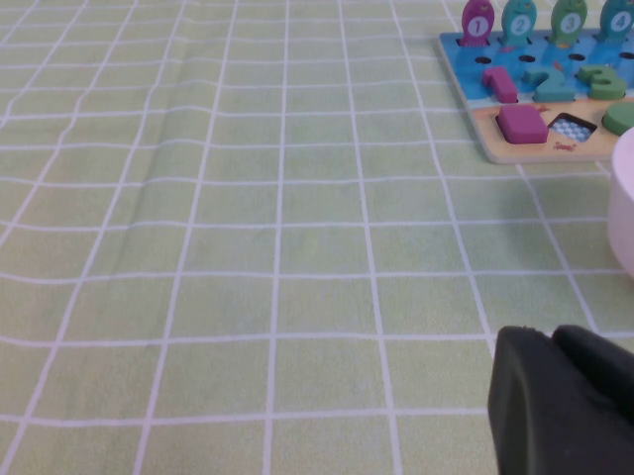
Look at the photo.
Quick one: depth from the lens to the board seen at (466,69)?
50.3 centimeters
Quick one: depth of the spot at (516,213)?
36.5 centimeters
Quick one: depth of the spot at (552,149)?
40.9 centimeters
